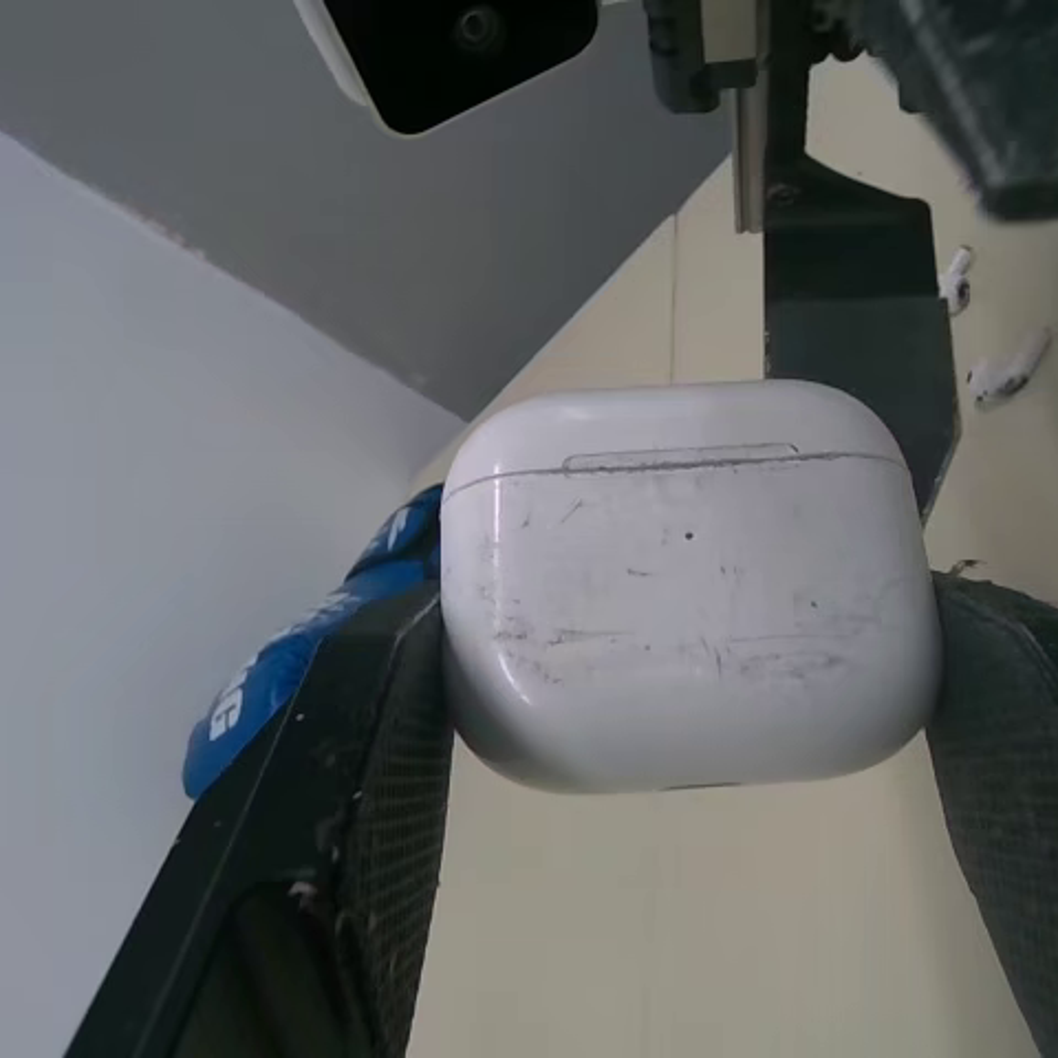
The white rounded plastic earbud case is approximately two inches in width.
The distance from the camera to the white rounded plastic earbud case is three inches.
